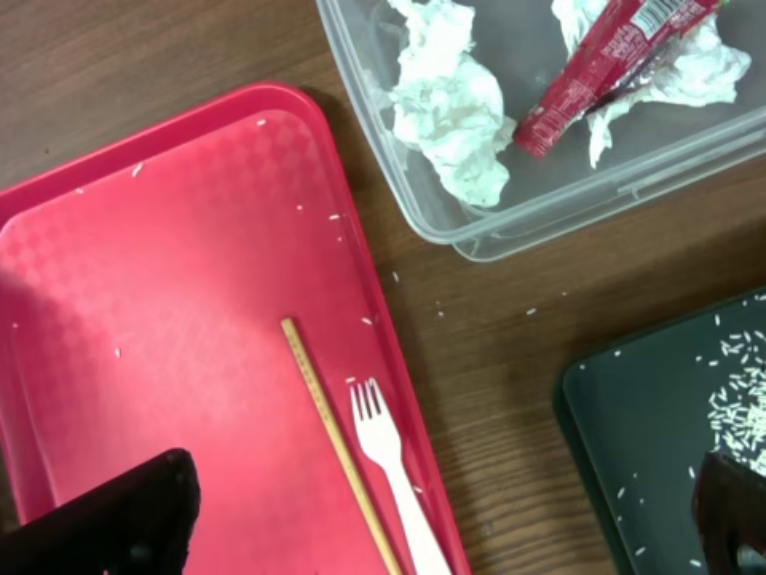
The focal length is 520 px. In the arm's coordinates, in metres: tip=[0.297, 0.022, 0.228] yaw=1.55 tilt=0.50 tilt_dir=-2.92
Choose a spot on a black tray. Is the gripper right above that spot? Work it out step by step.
Black tray: at (632, 408)
Going straight down, the gripper lands at: (495, 360)
Error right in the picture ≈ 0.084 m
Error up in the picture ≈ -0.027 m
Picture right, in the arm's axes = (cos(yaw), sin(yaw)) = (cos(1.55), sin(1.55)) = (0.021, 1.000)
Picture up, in the arm's axes = (-sin(yaw), cos(yaw)) = (-1.000, 0.021)
Move = error right * picture right + error up * picture up = 0.084 * (0.021, 1.000) + (-0.027) * (-1.000, 0.021) = (0.029, 0.083) m
Target = tip + move = (0.297, 0.022) + (0.029, 0.083) = (0.326, 0.105) m
Distance to move = sqrt(0.029^2 + 0.083^2) = 0.088 m
Lined up (within 0.02 m)? 0.088 >= 0.02, so no
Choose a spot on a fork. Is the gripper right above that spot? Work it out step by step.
Fork: at (374, 420)
Going straight down, the gripper lands at: (495, 360)
Error right in the picture ≈ -0.076 m
Error up in the picture ≈ -0.040 m
Picture right, in the arm's axes = (cos(yaw), sin(yaw)) = (cos(1.55), sin(1.55)) = (0.021, 1.000)
Picture up, in the arm's axes = (-sin(yaw), cos(yaw)) = (-1.000, 0.021)
Move = error right * picture right + error up * picture up = -0.076 * (0.021, 1.000) + (-0.040) * (-1.000, 0.021) = (0.038, -0.077) m
Target = tip + move = (0.297, 0.022) + (0.038, -0.077) = (0.335, -0.055) m
Distance to move = sqrt(0.038^2 + (-0.077)^2) = 0.086 m
Lined up (within 0.02 m)? 0.086 >= 0.02, so no
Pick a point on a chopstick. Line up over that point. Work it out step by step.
Chopstick: at (296, 344)
Going straight down, the gripper lands at: (495, 360)
Error right in the picture ≈ -0.131 m
Error up in the picture ≈ 0.008 m
Picture right, in the arm's axes = (cos(yaw), sin(yaw)) = (cos(1.55), sin(1.55)) = (0.021, 1.000)
Picture up, in the arm's axes = (-sin(yaw), cos(yaw)) = (-1.000, 0.021)
Move = error right * picture right + error up * picture up = -0.131 * (0.021, 1.000) + 0.008 * (-1.000, 0.021) = (-0.011, -0.131) m
Target = tip + move = (0.297, 0.022) + (-0.011, -0.131) = (0.286, -0.109) m
Distance to move = sqrt((-0.011)^2 + (-0.131)^2) = 0.131 m
Lined up already (within 0.02 m)? 0.131 >= 0.02, so no
